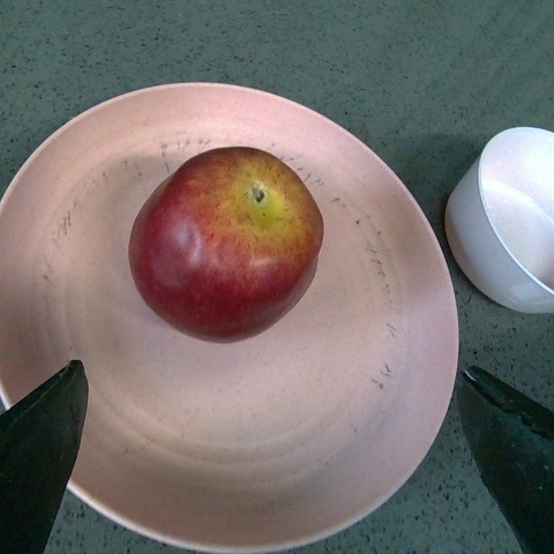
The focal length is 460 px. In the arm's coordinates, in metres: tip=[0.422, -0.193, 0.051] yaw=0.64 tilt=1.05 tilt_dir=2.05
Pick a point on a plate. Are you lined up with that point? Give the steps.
Plate: at (259, 443)
Where the gripper would land, going straight down: (173, 455)
Offset right in the image: about 0.038 m
Offset up in the image: about 0.006 m
Image right, in the arm's axes = (cos(yaw), sin(yaw)) = (cos(0.64), sin(0.64)) = (0.802, 0.597)
Image up, in the arm's axes = (-sin(yaw), cos(yaw)) = (-0.597, 0.802)
Move = offset right * image right + offset up * image up = 0.038 * (0.802, 0.597) + 0.006 * (-0.597, 0.802) = (0.027, 0.027) m
Target = tip + move = (0.422, -0.193) + (0.027, 0.027) = (0.449, -0.166) m
Length of the move = sqrt(0.027^2 + 0.027^2) = 0.038 m
Lined up (within 0.02 m)? 0.038 >= 0.02, so no
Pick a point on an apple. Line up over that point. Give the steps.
Apple: at (225, 237)
Where the gripper would land, going straight down: (173, 455)
Offset right in the image: about 0.002 m
Offset up in the image: about 0.065 m
Image right, in the arm's axes = (cos(yaw), sin(yaw)) = (cos(0.64), sin(0.64)) = (0.802, 0.597)
Image up, in the arm's axes = (-sin(yaw), cos(yaw)) = (-0.597, 0.802)
Move = offset right * image right + offset up * image up = 0.002 * (0.802, 0.597) + 0.065 * (-0.597, 0.802) = (-0.037, 0.053) m
Target = tip + move = (0.422, -0.193) + (-0.037, 0.053) = (0.385, -0.140) m
Length of the move = sqrt((-0.037)^2 + 0.053^2) = 0.065 m
Lined up before moving (within 0.02 m)? 0.065 >= 0.02, so no
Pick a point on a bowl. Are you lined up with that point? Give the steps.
Bowl: at (521, 210)
Where the gripper would land, going straight down: (173, 455)
Offset right in the image: about 0.222 m
Offset up in the image: about 0.165 m
Image right, in the arm's axes = (cos(yaw), sin(yaw)) = (cos(0.64), sin(0.64)) = (0.802, 0.597)
Image up, in the arm's axes = (-sin(yaw), cos(yaw)) = (-0.597, 0.802)
Move = offset right * image right + offset up * image up = 0.222 * (0.802, 0.597) + 0.165 * (-0.597, 0.802) = (0.080, 0.265) m
Target = tip + move = (0.422, -0.193) + (0.080, 0.265) = (0.502, 0.072) m
Length of the move = sqrt(0.080^2 + 0.265^2) = 0.277 m
Lined up (within 0.02 m)? 0.277 >= 0.02, so no
